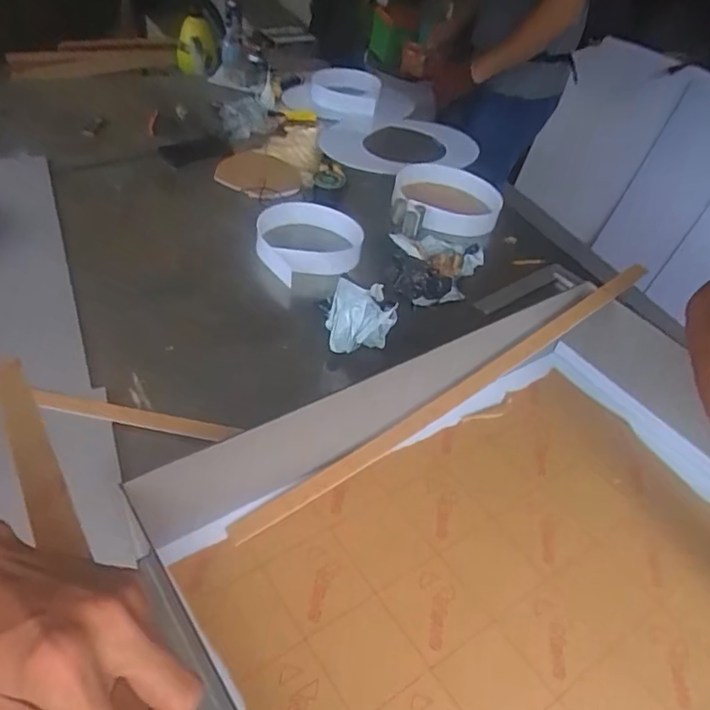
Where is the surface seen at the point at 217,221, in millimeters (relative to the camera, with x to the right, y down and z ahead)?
(-267, -257, 1130)

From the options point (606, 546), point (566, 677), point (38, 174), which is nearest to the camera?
point (566, 677)

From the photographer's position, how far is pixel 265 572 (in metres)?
0.672

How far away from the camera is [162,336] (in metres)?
0.921

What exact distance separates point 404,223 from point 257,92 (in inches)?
22.87

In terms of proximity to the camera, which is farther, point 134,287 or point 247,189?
point 247,189

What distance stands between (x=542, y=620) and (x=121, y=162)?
108.8 centimetres

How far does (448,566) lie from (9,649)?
1.860 ft

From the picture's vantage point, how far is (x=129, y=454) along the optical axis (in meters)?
0.778

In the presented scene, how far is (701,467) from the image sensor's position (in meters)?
0.837

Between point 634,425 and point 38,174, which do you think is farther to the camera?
point 38,174

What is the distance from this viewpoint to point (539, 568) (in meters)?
0.711

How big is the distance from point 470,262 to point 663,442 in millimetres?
444

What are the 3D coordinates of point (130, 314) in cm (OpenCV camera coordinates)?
(-37.0, -6.7, 95.5)

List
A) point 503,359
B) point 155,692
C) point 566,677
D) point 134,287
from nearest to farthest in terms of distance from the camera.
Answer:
point 155,692, point 566,677, point 503,359, point 134,287

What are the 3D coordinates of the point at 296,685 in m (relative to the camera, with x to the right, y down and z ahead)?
(-0.060, 0.341, 0.586)

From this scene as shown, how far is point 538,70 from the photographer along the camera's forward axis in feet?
4.481

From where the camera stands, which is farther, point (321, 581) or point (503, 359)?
point (503, 359)

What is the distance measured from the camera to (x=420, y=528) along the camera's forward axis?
733 mm

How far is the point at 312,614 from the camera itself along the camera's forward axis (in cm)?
64.2

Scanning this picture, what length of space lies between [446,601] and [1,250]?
1.206 metres

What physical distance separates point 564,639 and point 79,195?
3.632 feet

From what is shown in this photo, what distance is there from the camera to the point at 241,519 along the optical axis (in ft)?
2.364
